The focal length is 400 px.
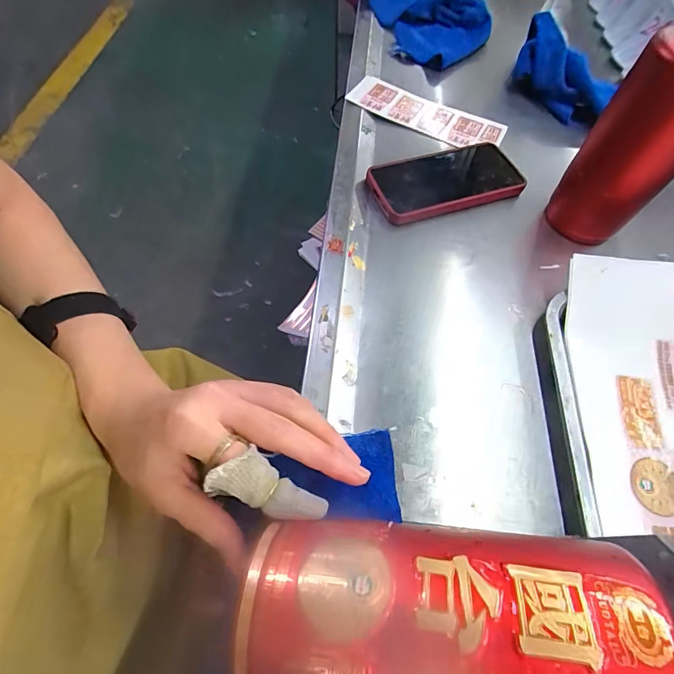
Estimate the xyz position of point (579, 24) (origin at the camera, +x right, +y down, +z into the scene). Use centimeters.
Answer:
(46.9, -60.5, 76.9)

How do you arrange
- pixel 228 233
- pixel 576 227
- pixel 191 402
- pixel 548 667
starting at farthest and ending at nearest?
pixel 228 233
pixel 576 227
pixel 191 402
pixel 548 667

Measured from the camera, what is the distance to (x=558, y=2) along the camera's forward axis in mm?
808

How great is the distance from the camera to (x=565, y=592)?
0.494 feet

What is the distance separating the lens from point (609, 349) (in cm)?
35.0

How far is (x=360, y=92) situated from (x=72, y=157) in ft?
5.022

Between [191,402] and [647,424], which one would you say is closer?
[191,402]

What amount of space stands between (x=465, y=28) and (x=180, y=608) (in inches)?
33.51

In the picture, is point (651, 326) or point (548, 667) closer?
point (548, 667)

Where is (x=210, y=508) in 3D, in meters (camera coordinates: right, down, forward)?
(-0.071, 0.096, 0.222)

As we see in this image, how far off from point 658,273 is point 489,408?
0.205 metres

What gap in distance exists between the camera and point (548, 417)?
31.6 centimetres

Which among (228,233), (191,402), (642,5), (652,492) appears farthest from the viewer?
(228,233)

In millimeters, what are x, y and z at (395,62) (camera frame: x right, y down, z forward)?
(87, -410, 592)

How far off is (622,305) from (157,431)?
391 mm

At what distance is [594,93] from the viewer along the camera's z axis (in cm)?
53.0

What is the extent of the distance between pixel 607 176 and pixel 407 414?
0.958 ft

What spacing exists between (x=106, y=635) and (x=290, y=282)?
1074 mm

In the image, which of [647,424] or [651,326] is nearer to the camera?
[647,424]

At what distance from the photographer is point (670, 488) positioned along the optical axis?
299 mm

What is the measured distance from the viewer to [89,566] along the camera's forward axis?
24.9 centimetres

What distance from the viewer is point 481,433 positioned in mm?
318

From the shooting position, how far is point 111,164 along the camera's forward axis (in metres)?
1.530
